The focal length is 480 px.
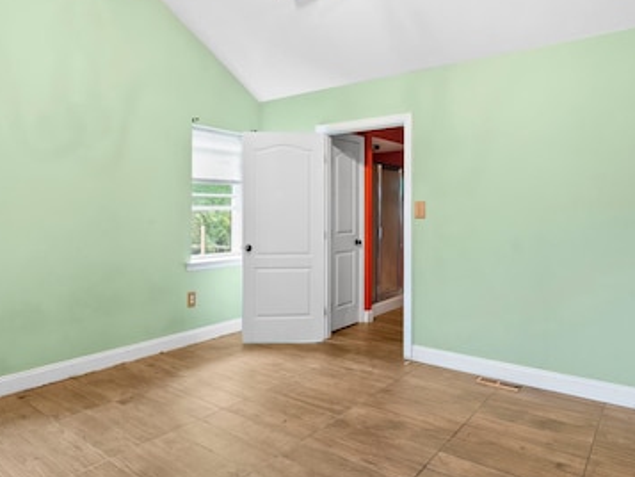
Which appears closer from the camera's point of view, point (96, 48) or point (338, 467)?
point (338, 467)

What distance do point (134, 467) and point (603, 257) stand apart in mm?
3127

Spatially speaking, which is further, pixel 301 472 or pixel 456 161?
pixel 456 161

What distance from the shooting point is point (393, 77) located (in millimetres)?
4156

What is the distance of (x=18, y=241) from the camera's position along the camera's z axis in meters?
2.95

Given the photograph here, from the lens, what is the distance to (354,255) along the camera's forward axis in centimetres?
527

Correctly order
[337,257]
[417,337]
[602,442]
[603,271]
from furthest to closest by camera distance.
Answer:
1. [337,257]
2. [417,337]
3. [603,271]
4. [602,442]

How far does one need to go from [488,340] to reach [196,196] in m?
2.71

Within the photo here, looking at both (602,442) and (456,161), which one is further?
(456,161)

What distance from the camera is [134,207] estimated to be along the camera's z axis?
370 centimetres

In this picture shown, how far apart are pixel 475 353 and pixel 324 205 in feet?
5.76

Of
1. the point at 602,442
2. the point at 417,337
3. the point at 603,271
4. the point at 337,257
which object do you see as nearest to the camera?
the point at 602,442

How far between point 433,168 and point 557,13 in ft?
4.31

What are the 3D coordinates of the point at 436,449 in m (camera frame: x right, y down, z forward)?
(0.58, 1.08, 2.66)

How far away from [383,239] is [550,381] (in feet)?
8.96

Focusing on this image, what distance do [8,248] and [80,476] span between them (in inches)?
63.2

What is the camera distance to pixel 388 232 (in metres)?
6.22

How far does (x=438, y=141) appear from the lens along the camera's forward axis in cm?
399

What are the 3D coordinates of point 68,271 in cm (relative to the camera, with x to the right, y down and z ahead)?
(-183, 24, 325)

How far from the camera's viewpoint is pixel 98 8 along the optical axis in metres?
3.33

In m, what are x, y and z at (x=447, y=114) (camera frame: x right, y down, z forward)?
(0.99, -0.99, 3.93)

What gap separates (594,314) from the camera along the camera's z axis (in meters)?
3.50

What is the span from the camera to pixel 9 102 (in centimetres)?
284
